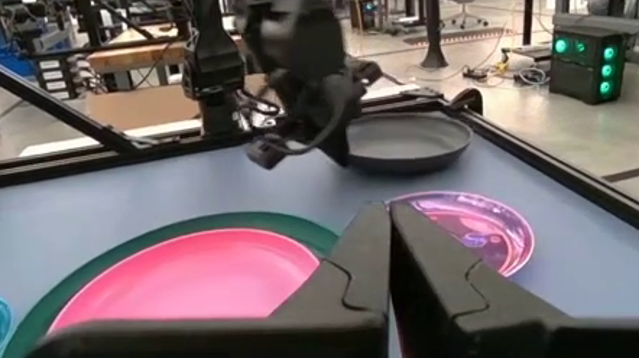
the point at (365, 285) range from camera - 2.6 inches
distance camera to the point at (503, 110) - 124.8 inches
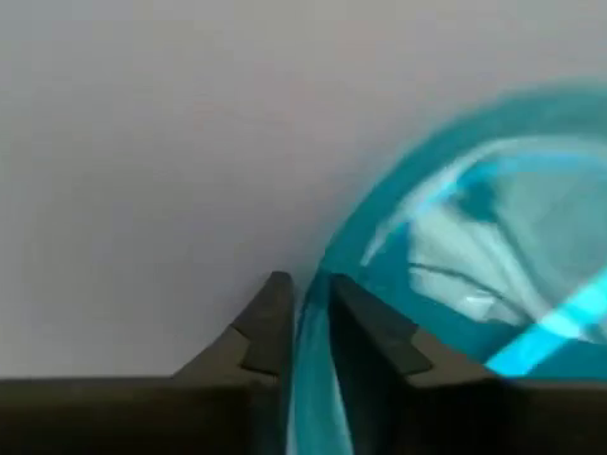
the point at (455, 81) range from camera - 4.5 inches
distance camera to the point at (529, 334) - 4.7 inches
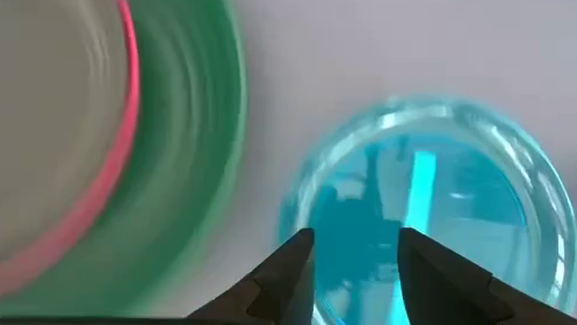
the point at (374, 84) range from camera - 8.0 inches
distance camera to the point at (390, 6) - 8.2 inches
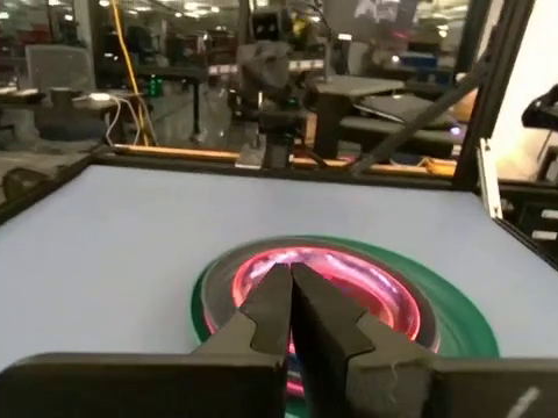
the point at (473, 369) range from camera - 1.4 inches
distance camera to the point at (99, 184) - 24.4 inches
